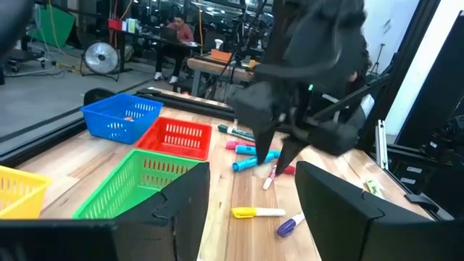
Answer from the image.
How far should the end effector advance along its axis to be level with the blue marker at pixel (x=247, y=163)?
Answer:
To be level with the blue marker at pixel (x=247, y=163), the gripper must still advance 33.1 cm.
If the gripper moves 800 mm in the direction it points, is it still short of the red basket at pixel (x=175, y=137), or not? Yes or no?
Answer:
no
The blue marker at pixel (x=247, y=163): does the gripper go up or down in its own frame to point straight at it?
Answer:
To aim directly at the blue marker at pixel (x=247, y=163), the end effector must shift, in its own frame, down.
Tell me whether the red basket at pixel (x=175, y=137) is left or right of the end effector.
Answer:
Measured against the claw, the red basket at pixel (x=175, y=137) lies left.
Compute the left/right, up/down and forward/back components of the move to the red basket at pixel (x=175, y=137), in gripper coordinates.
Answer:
Measured from the fingertips in the gripper's frame, the red basket at pixel (x=175, y=137) lies 13.7 cm to the left, 12.7 cm down and 37.6 cm forward.
